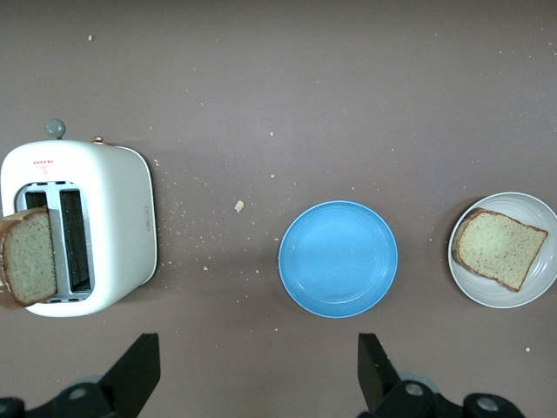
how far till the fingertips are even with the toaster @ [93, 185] ~24.8 centimetres.
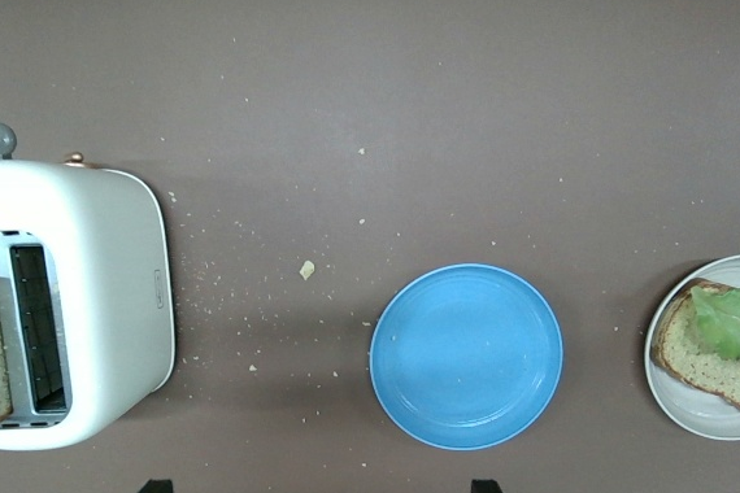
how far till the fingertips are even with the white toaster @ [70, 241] ~20.6 centimetres.
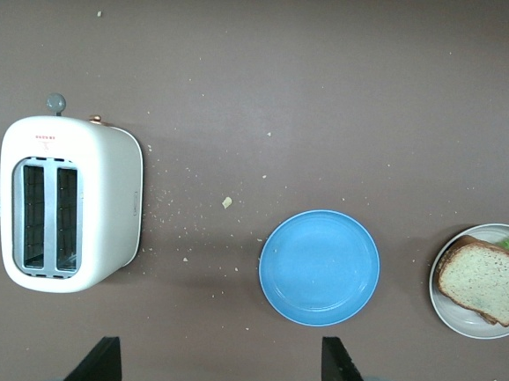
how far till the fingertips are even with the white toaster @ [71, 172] ~27.4 centimetres.
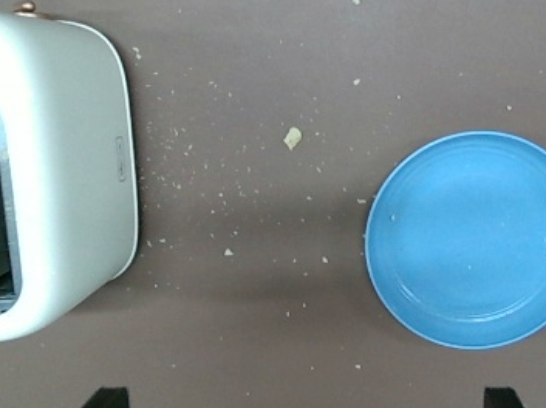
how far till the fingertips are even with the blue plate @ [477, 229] ~38.0 centimetres.
